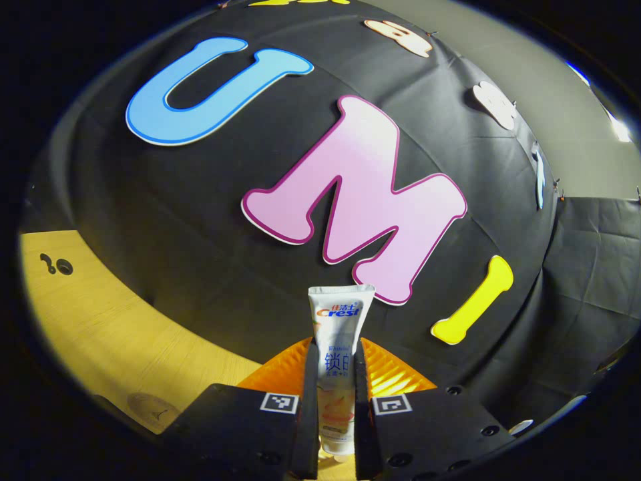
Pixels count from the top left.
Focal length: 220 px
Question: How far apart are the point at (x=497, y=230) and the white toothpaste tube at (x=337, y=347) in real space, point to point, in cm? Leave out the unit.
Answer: 52.7

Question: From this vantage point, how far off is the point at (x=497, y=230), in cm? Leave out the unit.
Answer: 40.1

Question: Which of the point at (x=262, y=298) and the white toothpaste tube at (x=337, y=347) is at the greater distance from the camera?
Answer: point at (x=262, y=298)

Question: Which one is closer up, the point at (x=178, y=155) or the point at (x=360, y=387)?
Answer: point at (x=360, y=387)

